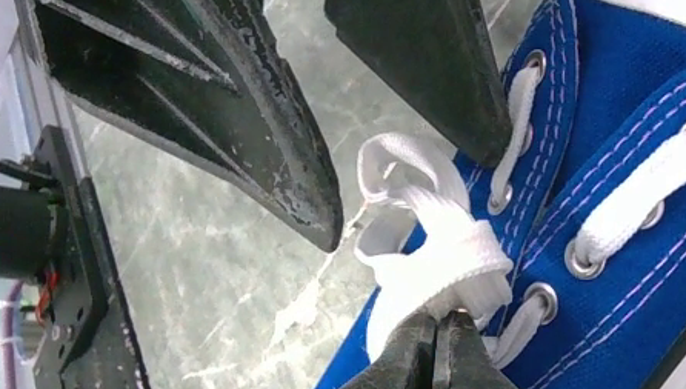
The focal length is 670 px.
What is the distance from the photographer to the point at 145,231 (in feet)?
1.374

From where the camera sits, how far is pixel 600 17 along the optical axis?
14.2 cm

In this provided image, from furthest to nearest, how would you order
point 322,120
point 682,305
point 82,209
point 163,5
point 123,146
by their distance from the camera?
point 82,209 → point 123,146 → point 322,120 → point 163,5 → point 682,305

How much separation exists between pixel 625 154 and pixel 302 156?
0.065 m

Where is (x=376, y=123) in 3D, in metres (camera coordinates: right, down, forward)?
(0.014, -0.028, 0.266)

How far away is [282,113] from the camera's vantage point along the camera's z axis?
0.134 metres

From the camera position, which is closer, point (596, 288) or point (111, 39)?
point (596, 288)

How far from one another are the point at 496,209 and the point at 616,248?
0.119ft

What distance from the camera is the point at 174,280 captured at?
1.245 ft

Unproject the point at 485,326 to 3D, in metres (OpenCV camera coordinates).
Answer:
(0.032, 0.030, 0.145)

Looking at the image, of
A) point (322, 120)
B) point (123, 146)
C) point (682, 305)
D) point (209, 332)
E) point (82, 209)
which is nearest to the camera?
point (682, 305)

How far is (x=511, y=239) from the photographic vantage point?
5.96 inches

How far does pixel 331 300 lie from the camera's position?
0.883 ft

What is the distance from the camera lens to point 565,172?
145mm

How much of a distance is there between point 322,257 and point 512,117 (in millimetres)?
137

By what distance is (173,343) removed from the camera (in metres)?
0.369

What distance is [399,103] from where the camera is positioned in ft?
0.847

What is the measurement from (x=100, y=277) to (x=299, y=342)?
0.724ft

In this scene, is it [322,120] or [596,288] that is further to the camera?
[322,120]

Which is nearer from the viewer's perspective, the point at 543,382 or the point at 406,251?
the point at 543,382

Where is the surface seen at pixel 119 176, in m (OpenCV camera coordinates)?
(-0.141, -0.011, 0.466)

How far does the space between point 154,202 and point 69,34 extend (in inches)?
10.25

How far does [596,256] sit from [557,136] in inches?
1.21
